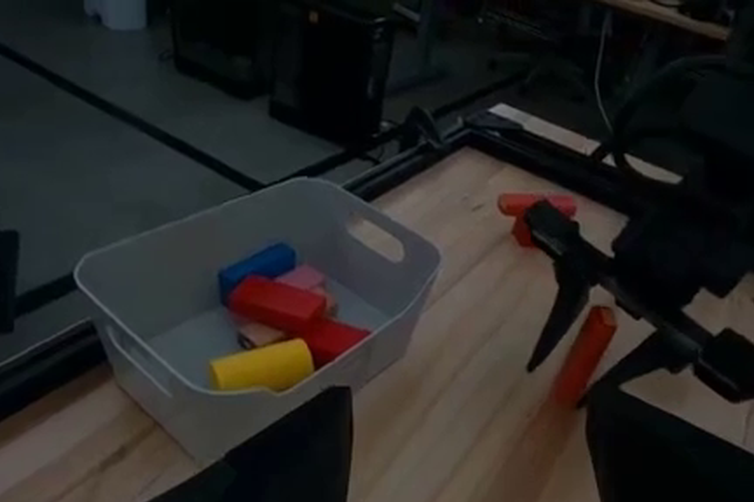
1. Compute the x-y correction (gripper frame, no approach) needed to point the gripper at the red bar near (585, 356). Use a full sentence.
Aligning the claw with the red bar near (585, 356) in the tool frame takes 10.1 cm to the right and 10.2 cm down.
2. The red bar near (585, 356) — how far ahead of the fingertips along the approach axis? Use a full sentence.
To be level with the red bar near (585, 356), the gripper must still advance 26.3 cm.
